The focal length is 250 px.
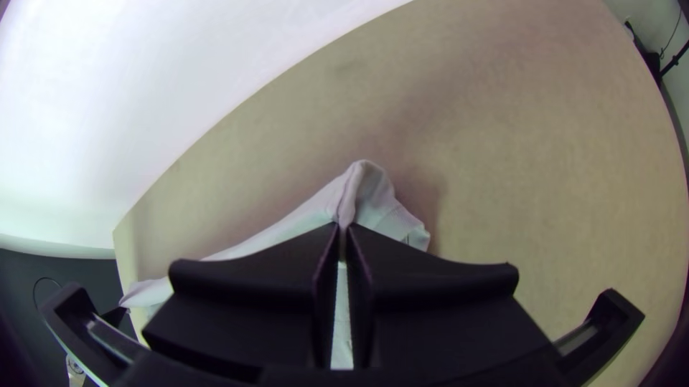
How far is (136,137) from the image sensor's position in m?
0.265

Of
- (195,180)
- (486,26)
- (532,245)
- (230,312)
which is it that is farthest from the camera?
(195,180)

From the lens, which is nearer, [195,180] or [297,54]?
[297,54]

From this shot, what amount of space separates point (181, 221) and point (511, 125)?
0.406 meters

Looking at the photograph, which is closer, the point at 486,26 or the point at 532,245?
the point at 532,245

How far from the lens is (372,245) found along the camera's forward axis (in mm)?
71

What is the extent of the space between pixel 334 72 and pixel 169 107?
0.215 m

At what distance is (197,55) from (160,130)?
0.144 meters

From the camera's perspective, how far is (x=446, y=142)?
0.170 meters

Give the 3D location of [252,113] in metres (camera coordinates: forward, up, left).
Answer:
(0.259, 0.056, 0.102)

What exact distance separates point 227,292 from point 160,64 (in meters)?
0.268

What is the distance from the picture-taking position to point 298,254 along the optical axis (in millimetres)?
62

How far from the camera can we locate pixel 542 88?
0.456 ft

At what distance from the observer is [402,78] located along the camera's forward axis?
0.191m

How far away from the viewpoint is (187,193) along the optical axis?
11.71 inches

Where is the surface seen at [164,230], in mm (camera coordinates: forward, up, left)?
(322, -112, 298)

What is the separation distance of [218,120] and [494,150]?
1.012 feet

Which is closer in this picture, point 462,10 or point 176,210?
point 462,10

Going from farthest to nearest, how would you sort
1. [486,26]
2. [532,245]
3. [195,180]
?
[195,180], [486,26], [532,245]

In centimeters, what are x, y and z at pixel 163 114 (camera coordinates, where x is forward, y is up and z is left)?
(25.6, 6.5, 23.4)

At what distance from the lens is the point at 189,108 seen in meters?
0.268

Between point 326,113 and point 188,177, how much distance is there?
0.231 m

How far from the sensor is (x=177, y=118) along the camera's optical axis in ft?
0.900
